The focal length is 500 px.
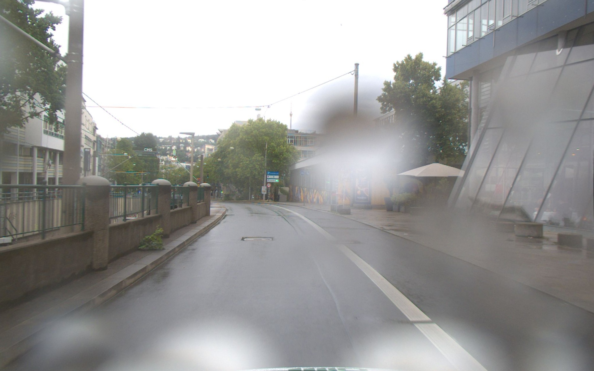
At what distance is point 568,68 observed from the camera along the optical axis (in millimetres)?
19872

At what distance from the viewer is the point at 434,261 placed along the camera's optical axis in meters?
9.79

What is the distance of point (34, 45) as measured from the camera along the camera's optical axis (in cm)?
736

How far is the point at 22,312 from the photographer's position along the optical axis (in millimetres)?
5373

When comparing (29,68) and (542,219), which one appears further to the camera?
(29,68)

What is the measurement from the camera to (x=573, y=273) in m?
8.66

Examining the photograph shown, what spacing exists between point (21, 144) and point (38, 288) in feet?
185

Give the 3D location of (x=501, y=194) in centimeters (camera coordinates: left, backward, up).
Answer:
(-839, -2106, -48)

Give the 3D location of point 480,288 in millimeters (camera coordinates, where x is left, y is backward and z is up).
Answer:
(-2627, -7327, -1480)

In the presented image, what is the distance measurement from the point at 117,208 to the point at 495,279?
21.7ft

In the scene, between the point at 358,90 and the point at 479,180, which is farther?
the point at 358,90

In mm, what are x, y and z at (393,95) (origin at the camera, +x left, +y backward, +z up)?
(-7042, -38399, 6339)

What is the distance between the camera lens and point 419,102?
123 ft

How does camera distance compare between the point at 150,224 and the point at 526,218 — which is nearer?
the point at 150,224

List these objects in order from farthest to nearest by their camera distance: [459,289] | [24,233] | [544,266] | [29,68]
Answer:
[29,68] > [544,266] > [459,289] > [24,233]

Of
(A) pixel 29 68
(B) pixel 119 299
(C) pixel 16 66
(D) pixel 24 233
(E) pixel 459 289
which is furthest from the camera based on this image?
(A) pixel 29 68

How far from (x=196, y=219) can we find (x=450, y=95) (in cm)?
2637

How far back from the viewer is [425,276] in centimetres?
818

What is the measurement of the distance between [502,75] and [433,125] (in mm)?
12990

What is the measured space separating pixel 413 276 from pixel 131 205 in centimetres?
564

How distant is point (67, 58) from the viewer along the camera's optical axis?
25.7 ft

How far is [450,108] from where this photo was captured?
38.3 m

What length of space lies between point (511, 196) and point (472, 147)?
6948 millimetres
